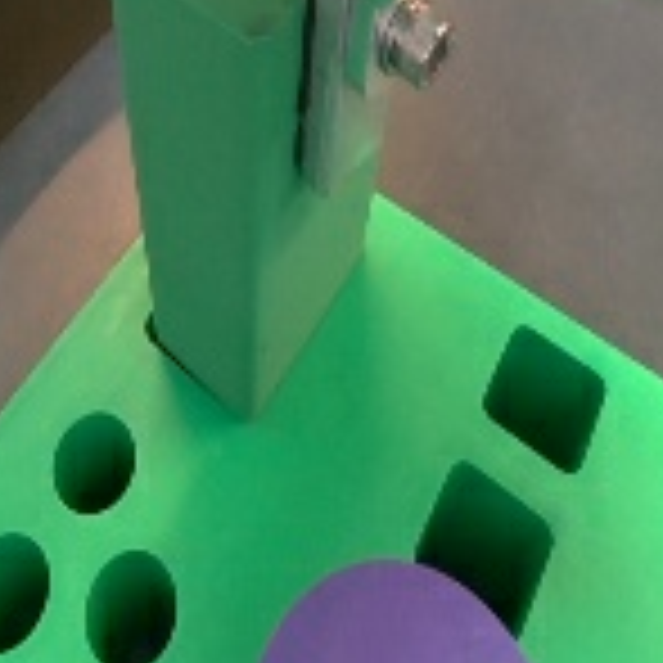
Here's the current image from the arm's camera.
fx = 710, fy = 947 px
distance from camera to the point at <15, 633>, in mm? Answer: Estimated at 196 mm.
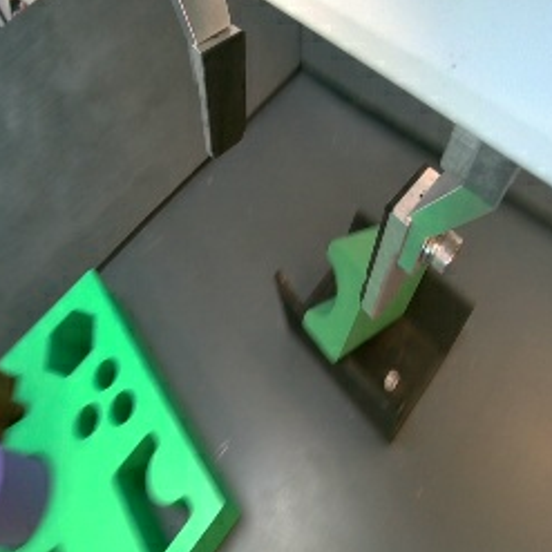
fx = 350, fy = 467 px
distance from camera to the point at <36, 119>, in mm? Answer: Estimated at 378 mm.
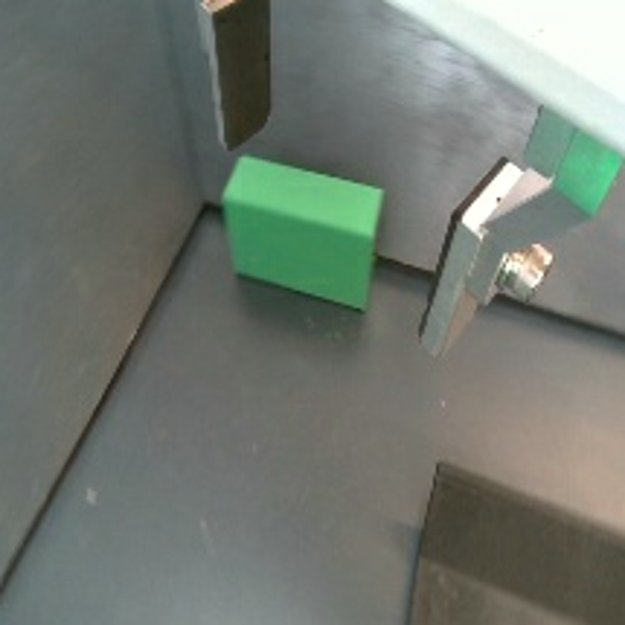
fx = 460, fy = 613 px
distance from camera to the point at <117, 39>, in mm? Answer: Estimated at 329 mm.
